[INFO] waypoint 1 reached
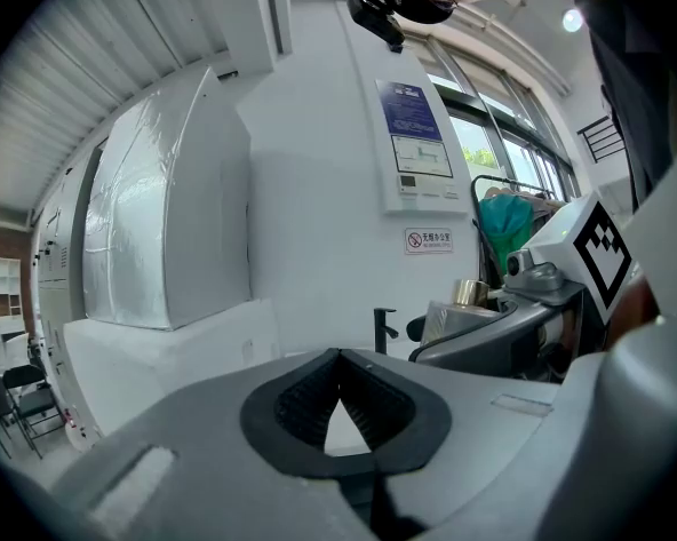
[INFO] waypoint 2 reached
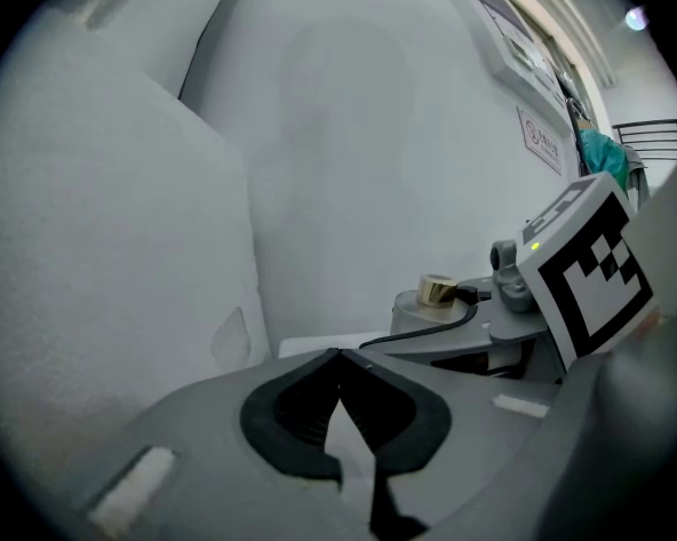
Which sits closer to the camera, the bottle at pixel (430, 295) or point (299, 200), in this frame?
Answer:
bottle at pixel (430, 295)
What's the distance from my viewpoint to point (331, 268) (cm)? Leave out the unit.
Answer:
21.3
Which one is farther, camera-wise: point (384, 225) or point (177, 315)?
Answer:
point (384, 225)
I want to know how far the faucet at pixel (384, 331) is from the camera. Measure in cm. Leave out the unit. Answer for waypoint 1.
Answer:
55.7
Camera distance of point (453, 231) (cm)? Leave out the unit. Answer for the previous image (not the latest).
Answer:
71.7
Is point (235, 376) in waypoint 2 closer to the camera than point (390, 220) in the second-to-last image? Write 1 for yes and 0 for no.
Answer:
1
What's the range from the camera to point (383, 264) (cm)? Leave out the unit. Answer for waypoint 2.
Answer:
22.2
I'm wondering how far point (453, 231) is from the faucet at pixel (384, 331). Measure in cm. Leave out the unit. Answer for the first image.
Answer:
56.7
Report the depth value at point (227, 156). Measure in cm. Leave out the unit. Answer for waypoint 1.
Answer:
40.3
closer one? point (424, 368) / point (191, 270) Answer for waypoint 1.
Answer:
point (424, 368)
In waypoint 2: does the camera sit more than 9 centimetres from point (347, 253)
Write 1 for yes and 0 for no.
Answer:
1
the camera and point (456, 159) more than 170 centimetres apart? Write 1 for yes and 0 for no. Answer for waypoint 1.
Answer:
0
